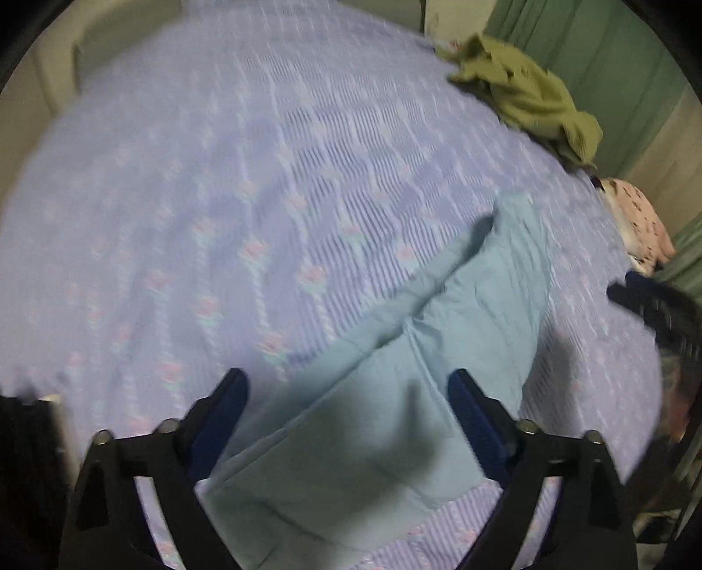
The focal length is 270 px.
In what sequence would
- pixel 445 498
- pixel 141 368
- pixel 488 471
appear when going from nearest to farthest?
pixel 488 471
pixel 445 498
pixel 141 368

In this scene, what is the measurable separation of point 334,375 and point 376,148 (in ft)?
0.96

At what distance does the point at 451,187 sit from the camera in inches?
12.75

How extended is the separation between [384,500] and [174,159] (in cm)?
43.5

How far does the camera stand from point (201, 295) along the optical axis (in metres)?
0.22

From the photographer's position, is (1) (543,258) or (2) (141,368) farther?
(1) (543,258)

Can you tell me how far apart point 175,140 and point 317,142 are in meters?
0.22

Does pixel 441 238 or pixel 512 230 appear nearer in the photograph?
pixel 512 230

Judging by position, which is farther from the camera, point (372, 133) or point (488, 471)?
point (372, 133)

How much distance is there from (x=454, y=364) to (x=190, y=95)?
0.59 metres

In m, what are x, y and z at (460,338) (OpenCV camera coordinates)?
(0.086, 0.030, 0.189)

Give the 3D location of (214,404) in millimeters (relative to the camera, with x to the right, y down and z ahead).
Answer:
(-44, 35, 76)

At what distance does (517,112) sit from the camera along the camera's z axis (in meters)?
0.46

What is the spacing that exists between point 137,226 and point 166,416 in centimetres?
20.9

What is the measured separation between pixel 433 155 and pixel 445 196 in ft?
0.28

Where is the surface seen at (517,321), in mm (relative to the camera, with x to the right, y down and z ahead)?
(149, 20, 202)

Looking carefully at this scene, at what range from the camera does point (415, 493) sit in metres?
0.16

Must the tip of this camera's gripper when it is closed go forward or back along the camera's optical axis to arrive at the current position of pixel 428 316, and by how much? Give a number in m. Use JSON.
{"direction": "forward", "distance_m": 0.063}

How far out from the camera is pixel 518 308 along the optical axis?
205mm

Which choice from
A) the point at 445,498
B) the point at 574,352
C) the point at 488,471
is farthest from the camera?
the point at 574,352

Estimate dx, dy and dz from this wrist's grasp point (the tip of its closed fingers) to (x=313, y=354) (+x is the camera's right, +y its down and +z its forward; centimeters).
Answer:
(-2.7, 1.1, 8.8)

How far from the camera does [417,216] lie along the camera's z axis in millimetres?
291

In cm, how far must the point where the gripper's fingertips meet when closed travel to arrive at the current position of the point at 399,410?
7.1

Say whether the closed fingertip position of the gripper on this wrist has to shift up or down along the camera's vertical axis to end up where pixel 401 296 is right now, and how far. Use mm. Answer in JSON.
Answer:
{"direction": "up", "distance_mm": 37}

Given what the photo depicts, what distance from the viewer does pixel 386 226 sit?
0.28m

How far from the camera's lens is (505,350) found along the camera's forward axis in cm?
19.1

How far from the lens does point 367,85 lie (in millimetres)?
393
